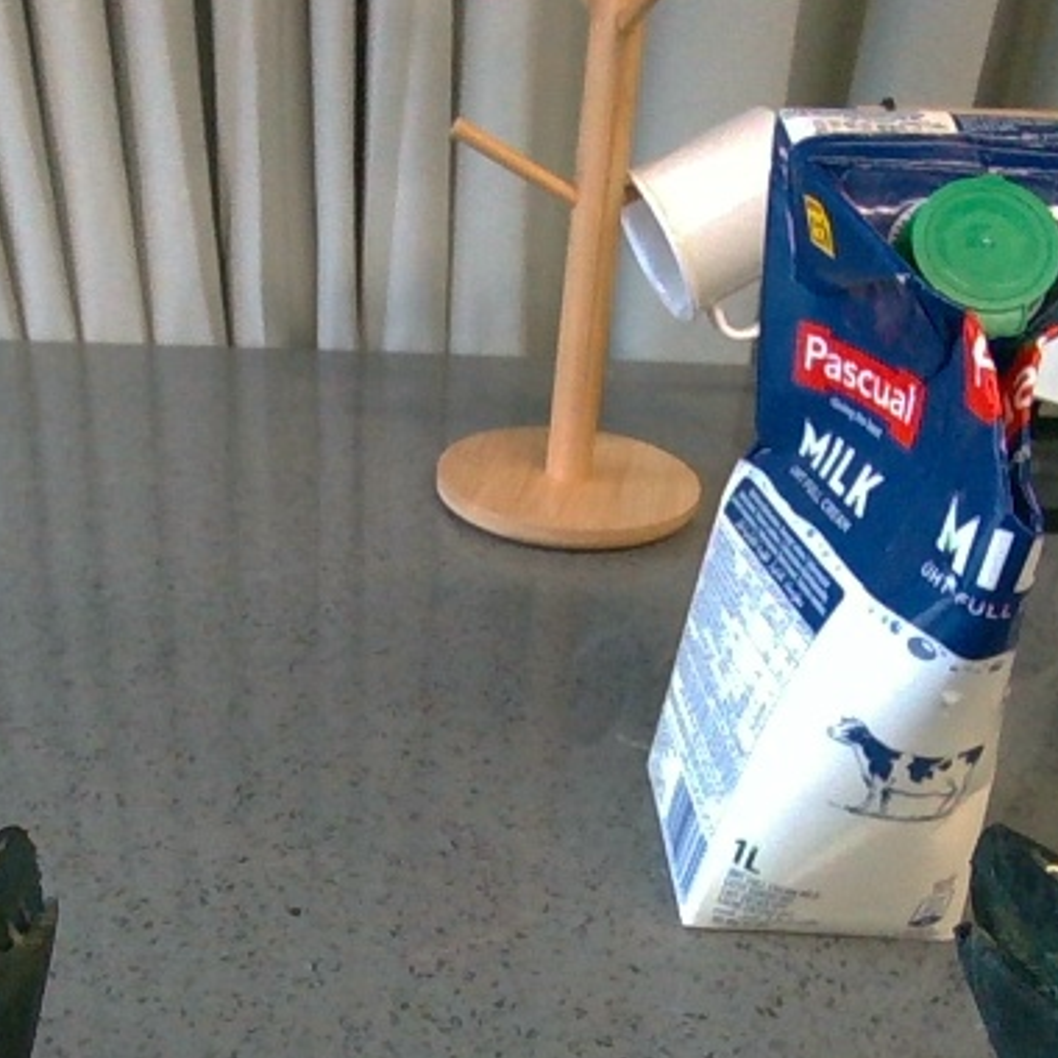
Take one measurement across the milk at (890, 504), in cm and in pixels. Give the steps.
True span ≈ 19.6 cm
Opposite edges: (806, 930), (968, 116)
Span in pixels = sqrt((968 - 806)^2 + (930 - 116)^2) = 830 px
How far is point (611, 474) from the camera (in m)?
0.543
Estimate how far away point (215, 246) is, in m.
0.723
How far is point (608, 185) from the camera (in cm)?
45.9
